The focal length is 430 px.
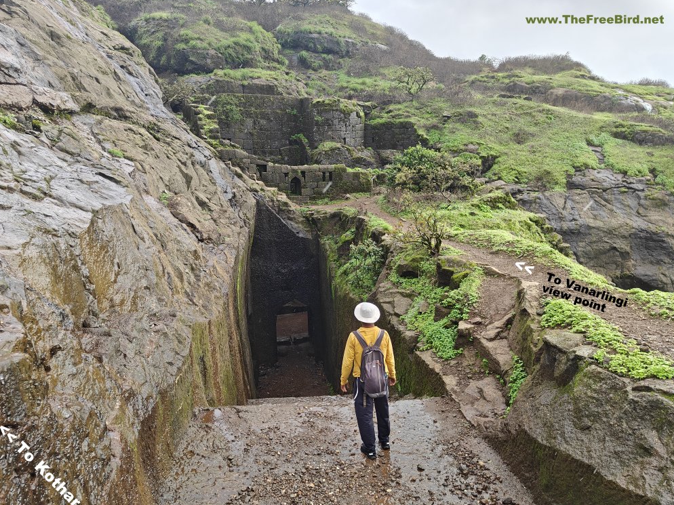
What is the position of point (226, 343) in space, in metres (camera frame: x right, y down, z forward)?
(-1.96, 1.60, 7.51)

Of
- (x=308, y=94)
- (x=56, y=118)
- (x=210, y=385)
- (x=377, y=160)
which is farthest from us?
(x=308, y=94)

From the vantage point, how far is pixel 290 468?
4144mm

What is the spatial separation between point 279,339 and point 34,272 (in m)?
13.8

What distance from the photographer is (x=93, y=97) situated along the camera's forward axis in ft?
30.3

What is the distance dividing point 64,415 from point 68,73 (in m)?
9.05

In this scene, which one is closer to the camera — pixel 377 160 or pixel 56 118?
pixel 56 118

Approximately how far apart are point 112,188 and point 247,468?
13.2 ft

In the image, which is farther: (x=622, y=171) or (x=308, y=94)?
(x=308, y=94)

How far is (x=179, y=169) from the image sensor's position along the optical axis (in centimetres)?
1009

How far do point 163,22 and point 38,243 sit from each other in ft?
98.8

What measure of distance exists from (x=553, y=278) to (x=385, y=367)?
4207 mm

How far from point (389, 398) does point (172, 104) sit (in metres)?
17.4

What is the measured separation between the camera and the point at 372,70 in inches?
1294

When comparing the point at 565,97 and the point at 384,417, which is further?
the point at 565,97

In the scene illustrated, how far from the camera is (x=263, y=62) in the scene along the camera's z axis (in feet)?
93.6

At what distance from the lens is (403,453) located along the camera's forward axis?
4369 millimetres

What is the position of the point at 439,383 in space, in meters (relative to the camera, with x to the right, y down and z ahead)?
(1.36, 1.74, 5.65)

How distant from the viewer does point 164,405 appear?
408cm

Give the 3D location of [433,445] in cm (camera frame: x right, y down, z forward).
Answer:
(102, 204, 451)

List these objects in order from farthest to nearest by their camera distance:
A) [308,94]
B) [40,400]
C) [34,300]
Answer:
[308,94] > [34,300] > [40,400]

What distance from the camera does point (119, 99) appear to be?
10.4 meters

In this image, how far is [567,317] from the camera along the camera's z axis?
4839 millimetres
